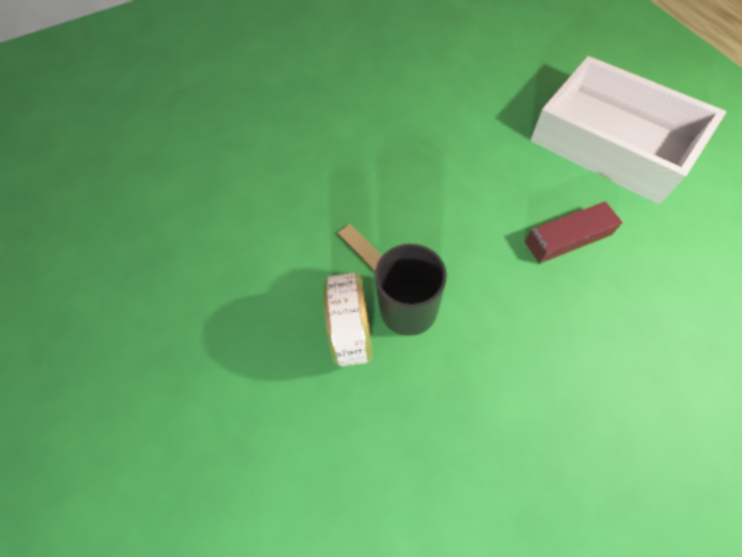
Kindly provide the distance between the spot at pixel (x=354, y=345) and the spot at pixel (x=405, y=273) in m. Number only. 0.109
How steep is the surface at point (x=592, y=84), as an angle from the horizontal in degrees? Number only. 89
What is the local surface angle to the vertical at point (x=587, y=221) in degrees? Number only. 90
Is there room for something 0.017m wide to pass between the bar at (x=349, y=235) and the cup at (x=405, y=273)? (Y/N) N.
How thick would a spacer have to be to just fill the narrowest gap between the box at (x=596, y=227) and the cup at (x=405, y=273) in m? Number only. 0.120
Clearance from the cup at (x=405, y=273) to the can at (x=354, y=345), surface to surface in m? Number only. 0.012
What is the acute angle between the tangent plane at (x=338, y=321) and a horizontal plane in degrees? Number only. 22
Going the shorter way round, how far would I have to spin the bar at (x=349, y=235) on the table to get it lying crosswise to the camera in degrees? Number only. 50
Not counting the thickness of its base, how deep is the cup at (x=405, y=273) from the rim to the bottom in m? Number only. 0.074
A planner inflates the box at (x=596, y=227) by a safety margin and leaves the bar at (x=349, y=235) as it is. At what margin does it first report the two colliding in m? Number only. 0.148
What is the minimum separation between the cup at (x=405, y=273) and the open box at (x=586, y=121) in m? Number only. 0.248
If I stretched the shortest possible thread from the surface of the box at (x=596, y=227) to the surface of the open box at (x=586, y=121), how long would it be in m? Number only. 0.055
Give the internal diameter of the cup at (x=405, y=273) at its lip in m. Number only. 0.058
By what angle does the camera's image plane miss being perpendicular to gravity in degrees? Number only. 27
